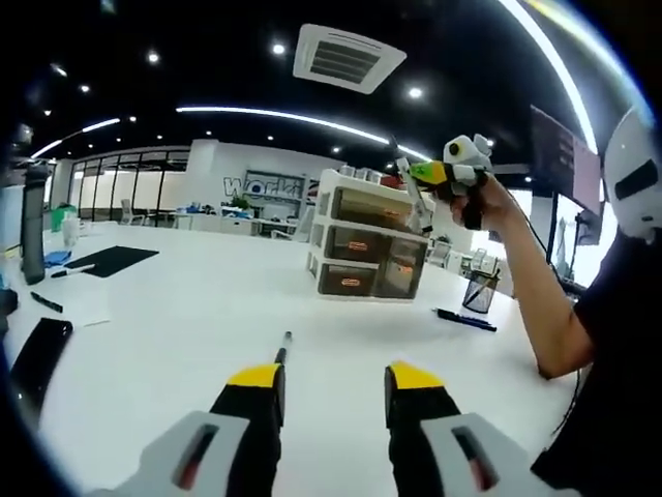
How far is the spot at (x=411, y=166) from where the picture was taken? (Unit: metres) 0.234m.
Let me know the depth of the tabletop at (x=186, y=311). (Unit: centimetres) 25.0cm.
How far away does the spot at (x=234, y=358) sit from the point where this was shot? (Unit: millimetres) 190mm.
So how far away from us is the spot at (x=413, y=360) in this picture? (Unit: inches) 9.5in.
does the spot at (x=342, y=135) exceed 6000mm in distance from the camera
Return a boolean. False
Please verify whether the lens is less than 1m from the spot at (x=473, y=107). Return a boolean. False
